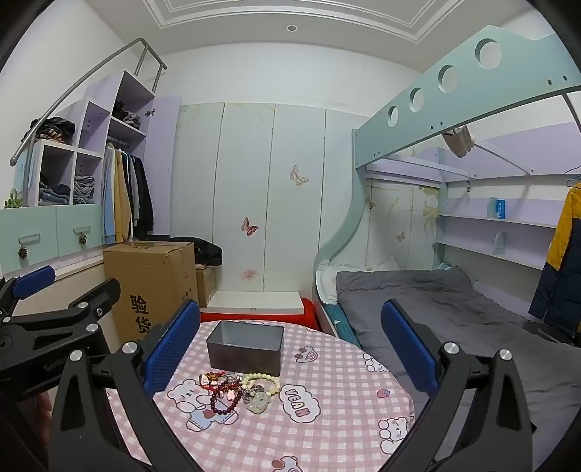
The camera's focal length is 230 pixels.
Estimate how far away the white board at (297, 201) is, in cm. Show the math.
Actual span ≈ 38.2 cm
Opposite edges: (268, 200), (320, 203)
Span in the image = √((320 - 268)² + (203 - 200)²) = 52 px
Distance from the camera = focal length × actual span / span in the image = 230 × 38.2 / 52 = 169.0 cm
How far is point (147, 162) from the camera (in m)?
1.376
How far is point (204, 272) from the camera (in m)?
1.300
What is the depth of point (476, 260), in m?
1.277
